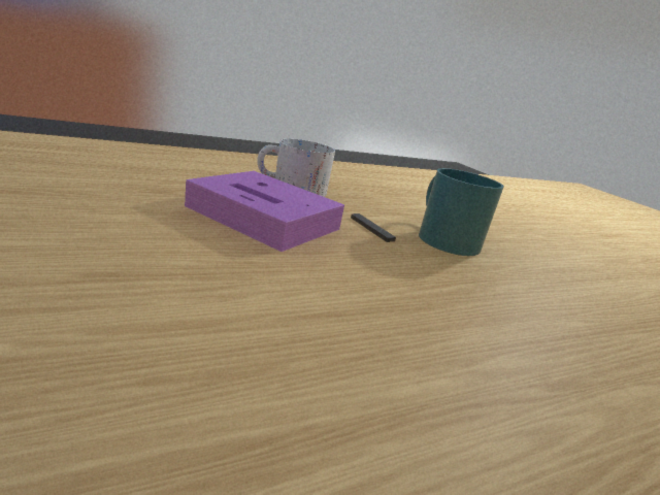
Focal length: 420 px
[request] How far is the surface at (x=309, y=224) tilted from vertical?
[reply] Approx. 0 degrees.
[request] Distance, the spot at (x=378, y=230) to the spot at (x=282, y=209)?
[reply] Approx. 138 millimeters.
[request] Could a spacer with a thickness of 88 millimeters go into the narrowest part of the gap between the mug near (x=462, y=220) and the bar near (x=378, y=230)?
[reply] No.
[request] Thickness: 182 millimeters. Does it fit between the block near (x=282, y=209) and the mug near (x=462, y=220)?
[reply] No.
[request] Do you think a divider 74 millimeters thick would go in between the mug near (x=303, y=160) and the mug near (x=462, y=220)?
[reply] Yes.
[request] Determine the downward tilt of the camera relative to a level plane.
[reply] Approx. 23 degrees.
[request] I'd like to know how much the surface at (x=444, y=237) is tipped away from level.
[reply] Approx. 90 degrees.
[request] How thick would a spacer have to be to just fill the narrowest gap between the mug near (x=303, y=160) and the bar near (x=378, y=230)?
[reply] Approx. 79 millimeters.
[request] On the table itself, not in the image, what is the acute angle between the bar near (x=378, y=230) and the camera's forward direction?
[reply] Approx. 36 degrees.
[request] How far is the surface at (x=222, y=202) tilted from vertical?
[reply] Approx. 1 degree.
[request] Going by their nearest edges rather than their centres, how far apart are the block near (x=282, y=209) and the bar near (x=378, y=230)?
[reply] Approx. 41 millimeters.
